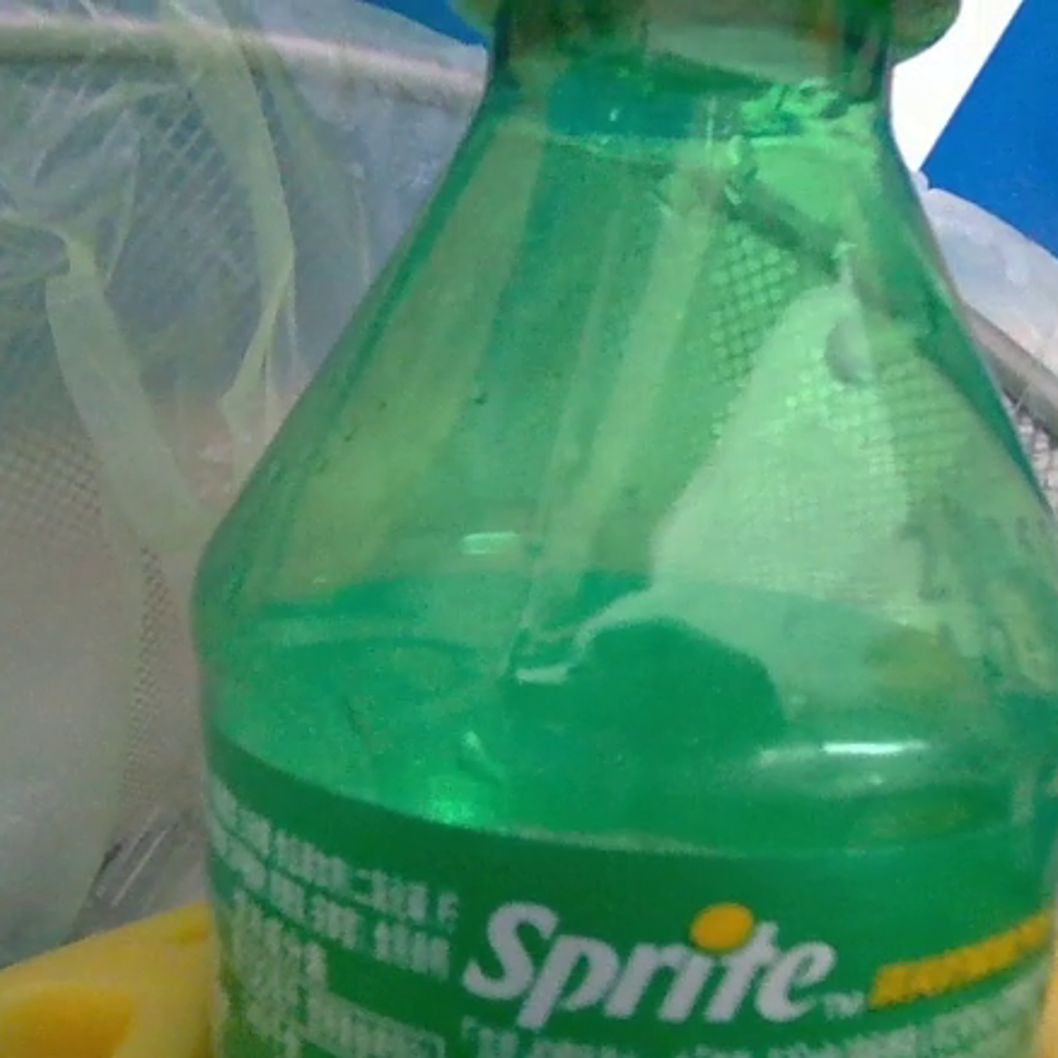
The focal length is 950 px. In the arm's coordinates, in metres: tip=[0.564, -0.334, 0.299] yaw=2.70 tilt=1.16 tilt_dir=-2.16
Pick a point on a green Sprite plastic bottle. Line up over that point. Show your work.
Green Sprite plastic bottle: pixel (636, 607)
Going straight down, the gripper lands at: (604, 932)
Error right in the picture ≈ -0.014 m (measured in the arm's xy plane; from this camera angle, the point appears right of the landing spot)
Error up in the picture ≈ 0.000 m
Picture right, in the arm's axes = (cos(yaw), sin(yaw)) = (cos(2.70), sin(2.70)) = (-0.904, 0.427)
Picture up, in the arm's axes = (-sin(yaw), cos(yaw)) = (-0.427, -0.904)
Move = error right · picture right + error up · picture up = -0.014 · (-0.904, 0.427) + 0.000 · (-0.427, -0.904) = (0.013, -0.006) m
Target = tip + move = (0.564, -0.334) + (0.013, -0.006) = (0.577, -0.340) m
Length of the move = √(0.013² + (-0.006)²) = 0.014 m
Already lined up (within 0.02 m)? 0.014 < 0.02, so yes
